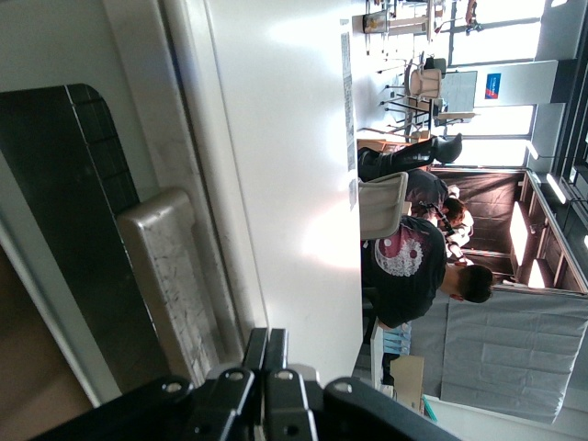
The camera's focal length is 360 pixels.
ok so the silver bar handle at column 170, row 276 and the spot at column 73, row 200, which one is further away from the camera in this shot the spot at column 73, row 200
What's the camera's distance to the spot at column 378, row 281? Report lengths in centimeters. ~181.6 cm
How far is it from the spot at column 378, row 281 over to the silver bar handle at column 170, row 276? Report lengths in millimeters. ~1769 mm
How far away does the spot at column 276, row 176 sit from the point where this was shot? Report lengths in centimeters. ~17.4 cm
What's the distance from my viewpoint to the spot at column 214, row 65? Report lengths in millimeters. ~124 mm
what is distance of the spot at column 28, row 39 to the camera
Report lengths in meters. ~0.142 m
